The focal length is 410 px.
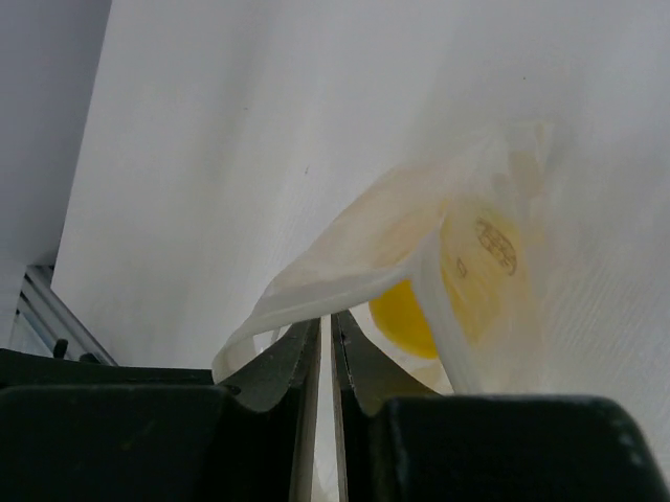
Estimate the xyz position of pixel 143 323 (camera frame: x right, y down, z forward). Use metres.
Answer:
(-0.196, 0.071, 0.419)

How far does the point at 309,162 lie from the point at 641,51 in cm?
19.9

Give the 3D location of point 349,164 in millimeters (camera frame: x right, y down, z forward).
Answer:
(10, -62, 281)

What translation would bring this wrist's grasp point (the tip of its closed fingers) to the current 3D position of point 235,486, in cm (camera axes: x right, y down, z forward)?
(-0.6, 0.2, -11.0)

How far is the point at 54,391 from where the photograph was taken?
34 mm

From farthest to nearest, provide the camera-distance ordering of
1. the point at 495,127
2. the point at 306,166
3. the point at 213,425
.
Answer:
the point at 306,166, the point at 495,127, the point at 213,425

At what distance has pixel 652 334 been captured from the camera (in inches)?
7.35

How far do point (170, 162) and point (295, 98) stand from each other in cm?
16.0

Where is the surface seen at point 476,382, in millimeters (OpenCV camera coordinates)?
(79, 71, 228)

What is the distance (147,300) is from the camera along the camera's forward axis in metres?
0.417

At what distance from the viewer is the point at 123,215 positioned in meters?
0.445

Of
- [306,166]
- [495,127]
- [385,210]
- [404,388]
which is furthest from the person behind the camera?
[306,166]

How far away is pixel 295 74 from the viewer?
0.309 metres

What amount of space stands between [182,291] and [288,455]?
1.166 feet

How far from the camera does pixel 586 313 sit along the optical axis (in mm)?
201

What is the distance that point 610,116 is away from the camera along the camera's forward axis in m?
0.197

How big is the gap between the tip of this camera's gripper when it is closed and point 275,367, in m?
0.063

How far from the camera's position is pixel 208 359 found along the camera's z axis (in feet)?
1.183

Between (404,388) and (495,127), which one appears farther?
(495,127)

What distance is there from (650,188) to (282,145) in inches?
9.16

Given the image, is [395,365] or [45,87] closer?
[395,365]

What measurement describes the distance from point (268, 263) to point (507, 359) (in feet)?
0.603

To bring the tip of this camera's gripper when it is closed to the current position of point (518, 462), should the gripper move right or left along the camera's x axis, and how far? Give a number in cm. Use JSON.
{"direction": "right", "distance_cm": 1.8}

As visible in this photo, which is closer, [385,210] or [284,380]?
[284,380]

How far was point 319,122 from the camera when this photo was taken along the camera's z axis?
29.6 centimetres

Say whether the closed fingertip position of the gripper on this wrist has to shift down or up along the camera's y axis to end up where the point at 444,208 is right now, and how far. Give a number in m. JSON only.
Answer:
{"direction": "up", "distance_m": 0.047}

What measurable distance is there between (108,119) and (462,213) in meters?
0.427
